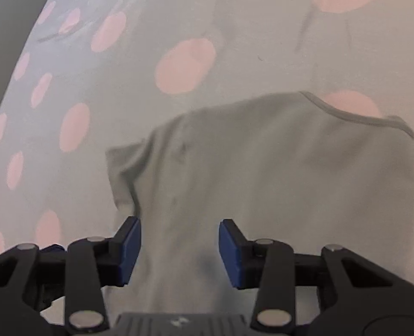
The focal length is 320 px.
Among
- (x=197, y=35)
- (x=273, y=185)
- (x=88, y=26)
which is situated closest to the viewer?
(x=273, y=185)

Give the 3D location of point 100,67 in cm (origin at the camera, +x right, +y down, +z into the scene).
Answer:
(-14.9, -14.2, 41.9)

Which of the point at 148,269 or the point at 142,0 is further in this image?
the point at 142,0

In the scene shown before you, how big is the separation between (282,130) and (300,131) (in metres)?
0.014

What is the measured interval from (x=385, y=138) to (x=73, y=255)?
0.211 m

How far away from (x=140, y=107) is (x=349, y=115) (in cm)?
22.2

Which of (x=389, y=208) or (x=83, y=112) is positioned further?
(x=83, y=112)

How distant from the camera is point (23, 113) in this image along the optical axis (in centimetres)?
53.8

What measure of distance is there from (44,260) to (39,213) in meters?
0.388

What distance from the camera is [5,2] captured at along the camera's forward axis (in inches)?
47.10

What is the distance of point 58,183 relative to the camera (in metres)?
0.405

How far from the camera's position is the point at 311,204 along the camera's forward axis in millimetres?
223

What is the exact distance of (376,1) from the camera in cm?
23.3

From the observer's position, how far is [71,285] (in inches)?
2.68

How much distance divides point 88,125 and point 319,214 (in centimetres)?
30.7

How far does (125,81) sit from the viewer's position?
0.377 metres

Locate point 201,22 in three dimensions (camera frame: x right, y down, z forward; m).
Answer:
(-0.004, -0.164, 0.336)

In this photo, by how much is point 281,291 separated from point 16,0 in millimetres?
1748

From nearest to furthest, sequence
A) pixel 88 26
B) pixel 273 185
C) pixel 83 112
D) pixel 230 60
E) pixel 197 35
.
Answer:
1. pixel 273 185
2. pixel 230 60
3. pixel 197 35
4. pixel 83 112
5. pixel 88 26

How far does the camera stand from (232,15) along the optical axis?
315 mm

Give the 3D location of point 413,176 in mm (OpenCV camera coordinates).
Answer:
(143, 7, 189)

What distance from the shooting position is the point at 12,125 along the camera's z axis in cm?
55.4

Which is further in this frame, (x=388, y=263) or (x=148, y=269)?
(x=148, y=269)
